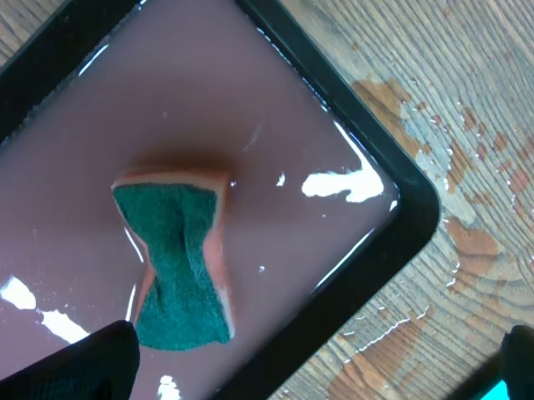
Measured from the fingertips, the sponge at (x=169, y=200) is eleven centimetres away.
